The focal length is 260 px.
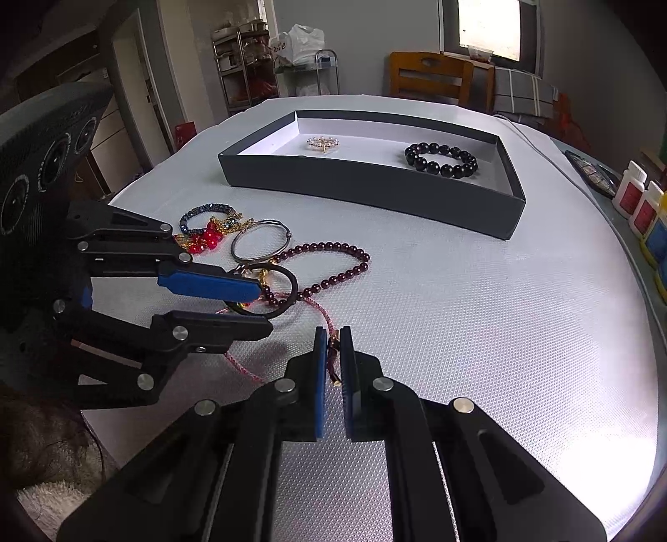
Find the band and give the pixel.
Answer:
(293,294)

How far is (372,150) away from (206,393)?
11.91 inches

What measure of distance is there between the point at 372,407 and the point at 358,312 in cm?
7.9

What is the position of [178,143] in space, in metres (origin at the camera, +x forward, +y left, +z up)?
(1.845, 1.404, 1.201)

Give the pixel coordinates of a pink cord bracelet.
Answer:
(242, 367)

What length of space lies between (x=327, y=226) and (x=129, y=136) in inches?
142.22

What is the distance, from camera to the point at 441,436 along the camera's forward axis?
61 mm

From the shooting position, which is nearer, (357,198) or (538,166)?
(357,198)

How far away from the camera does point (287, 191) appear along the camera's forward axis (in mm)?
242

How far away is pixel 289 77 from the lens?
44.50 inches

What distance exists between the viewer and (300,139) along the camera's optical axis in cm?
33.9

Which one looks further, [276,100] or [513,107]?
[513,107]

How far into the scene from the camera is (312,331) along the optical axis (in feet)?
0.47

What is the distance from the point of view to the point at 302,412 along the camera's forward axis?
0.233 ft

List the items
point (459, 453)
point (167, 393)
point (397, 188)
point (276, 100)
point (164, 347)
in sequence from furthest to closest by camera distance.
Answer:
point (276, 100) > point (397, 188) > point (167, 393) > point (164, 347) > point (459, 453)

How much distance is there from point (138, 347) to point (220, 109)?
2813mm

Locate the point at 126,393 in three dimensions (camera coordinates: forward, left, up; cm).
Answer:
(6.4, 7.5, -4.4)

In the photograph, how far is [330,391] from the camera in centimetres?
11.9

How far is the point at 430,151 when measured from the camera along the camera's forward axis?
0.28 meters
